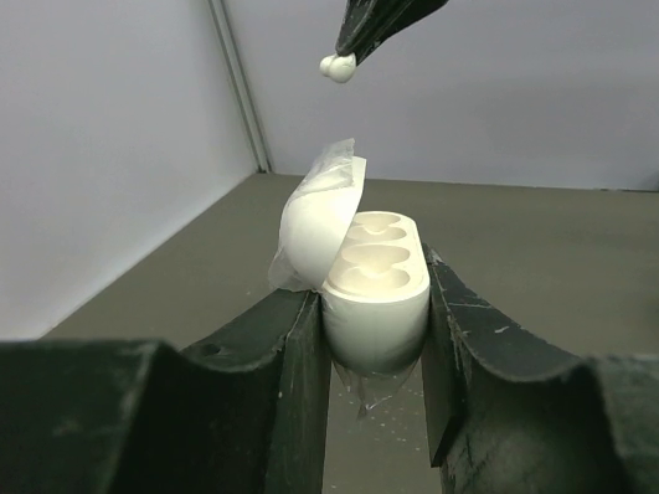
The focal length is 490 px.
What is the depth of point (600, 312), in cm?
49.1
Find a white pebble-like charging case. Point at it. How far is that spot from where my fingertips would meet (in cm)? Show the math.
Where the fingertips would meet: at (376, 259), depth ≈ 14.9 cm
White pebble-like charging case: at (363, 258), depth ≈ 11.6 cm
Ahead = object depth − fingertip depth = 11.6 − 14.9 = -3.3 cm
Right of the fingertips ≈ -0.3 cm
Down from the fingertips ≈ -0.4 cm
Total distance = √(ahead² + right² + down²) = √((-3.3)² + (-0.3)² + (-0.4)²) = 3.3 cm
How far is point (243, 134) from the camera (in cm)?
97.1
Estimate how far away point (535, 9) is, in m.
0.67
